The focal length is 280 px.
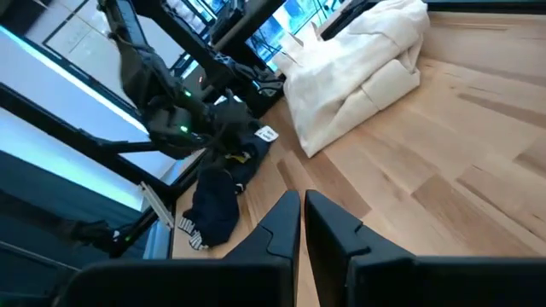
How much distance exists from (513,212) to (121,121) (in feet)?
10.684

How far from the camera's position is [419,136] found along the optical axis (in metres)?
0.360

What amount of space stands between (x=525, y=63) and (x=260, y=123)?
510 mm

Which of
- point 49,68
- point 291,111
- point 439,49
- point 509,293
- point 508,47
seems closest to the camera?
point 509,293

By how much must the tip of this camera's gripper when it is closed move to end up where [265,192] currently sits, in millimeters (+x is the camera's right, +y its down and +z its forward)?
(-30, 52, 409)

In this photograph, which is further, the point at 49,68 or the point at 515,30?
the point at 49,68

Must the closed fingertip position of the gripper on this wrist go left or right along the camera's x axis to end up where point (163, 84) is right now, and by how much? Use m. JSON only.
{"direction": "left", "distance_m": 0.190}

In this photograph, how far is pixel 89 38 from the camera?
2.519 m

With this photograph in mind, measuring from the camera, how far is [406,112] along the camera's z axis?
0.399 metres

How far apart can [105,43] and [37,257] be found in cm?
190.0

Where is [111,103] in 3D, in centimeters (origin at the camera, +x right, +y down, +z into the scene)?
(-168.4, -52.3, 280.2)

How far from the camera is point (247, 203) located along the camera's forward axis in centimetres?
53.7

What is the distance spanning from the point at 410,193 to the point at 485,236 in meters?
0.085

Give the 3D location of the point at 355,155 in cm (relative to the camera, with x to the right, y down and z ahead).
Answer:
(11.9, 0.1, 41.8)

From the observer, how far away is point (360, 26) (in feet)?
1.682

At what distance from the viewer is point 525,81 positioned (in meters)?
0.307

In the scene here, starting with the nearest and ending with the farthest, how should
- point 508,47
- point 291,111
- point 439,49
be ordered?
point 508,47 → point 439,49 → point 291,111

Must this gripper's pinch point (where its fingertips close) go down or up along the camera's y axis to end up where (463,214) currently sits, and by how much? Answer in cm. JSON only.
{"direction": "down", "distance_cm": 4.0}

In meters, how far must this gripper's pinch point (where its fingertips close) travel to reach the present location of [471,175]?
0.263

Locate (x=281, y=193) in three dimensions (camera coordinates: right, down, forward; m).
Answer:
(0.010, 0.067, 0.486)

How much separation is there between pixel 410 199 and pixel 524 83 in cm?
18.1

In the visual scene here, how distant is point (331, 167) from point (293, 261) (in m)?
0.386

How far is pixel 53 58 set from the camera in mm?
2531

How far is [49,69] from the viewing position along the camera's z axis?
2.557 meters

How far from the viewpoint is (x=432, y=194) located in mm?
303

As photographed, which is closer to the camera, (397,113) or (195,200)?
(397,113)

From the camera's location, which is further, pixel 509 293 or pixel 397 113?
pixel 397 113
